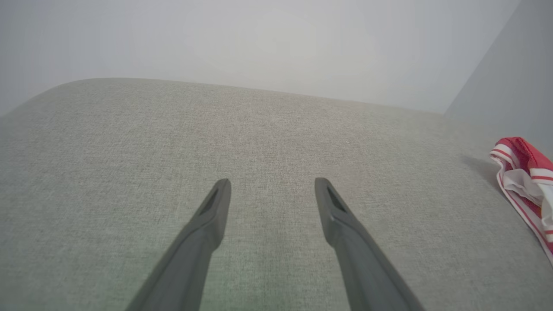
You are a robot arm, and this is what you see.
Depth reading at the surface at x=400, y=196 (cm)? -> Around 20.8 cm.
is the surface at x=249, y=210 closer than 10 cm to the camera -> no
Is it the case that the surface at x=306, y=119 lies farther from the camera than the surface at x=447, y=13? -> no
